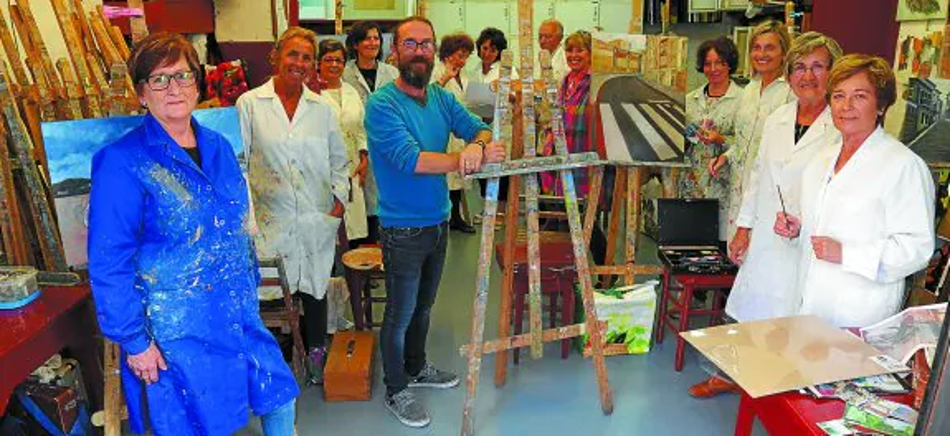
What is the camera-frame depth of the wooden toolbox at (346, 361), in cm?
286.5
